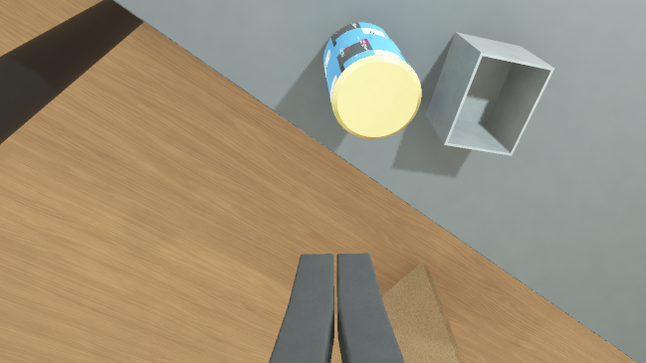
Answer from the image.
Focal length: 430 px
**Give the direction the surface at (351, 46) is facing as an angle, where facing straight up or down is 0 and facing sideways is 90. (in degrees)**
about 90 deg

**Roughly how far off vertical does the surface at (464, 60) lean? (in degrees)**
about 0 deg

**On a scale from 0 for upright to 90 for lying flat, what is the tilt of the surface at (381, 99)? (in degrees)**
about 90 deg

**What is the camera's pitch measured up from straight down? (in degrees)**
about 34 deg

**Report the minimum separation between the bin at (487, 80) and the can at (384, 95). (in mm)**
about 53 mm

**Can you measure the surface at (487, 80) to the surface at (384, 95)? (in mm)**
about 175 mm

